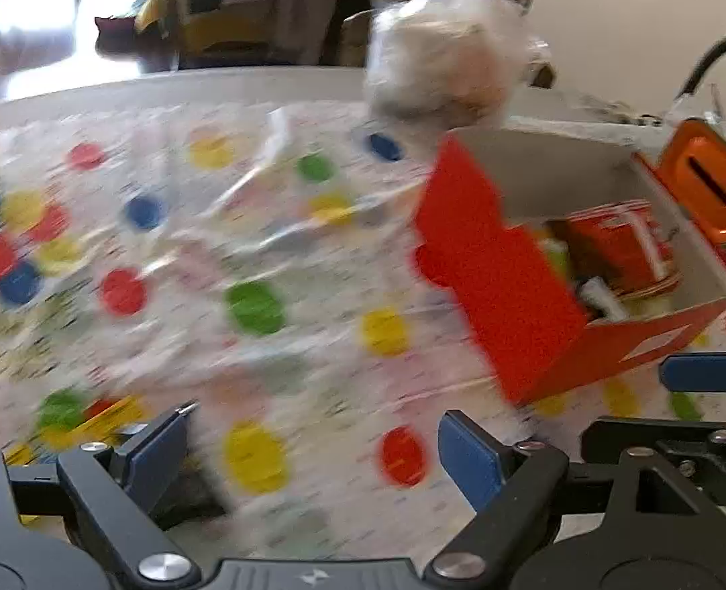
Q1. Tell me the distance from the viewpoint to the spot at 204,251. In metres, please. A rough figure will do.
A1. The spot at 204,251 sits about 0.40 m away.

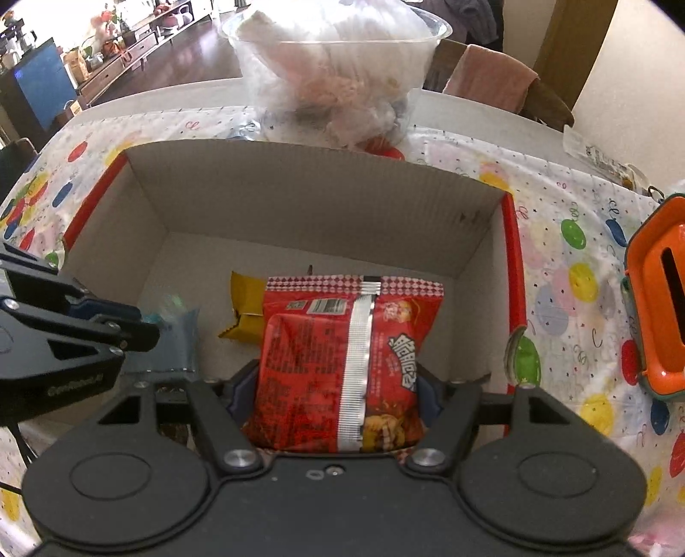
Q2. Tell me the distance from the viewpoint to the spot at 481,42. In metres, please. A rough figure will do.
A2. The spot at 481,42 sits about 1.14 m away.

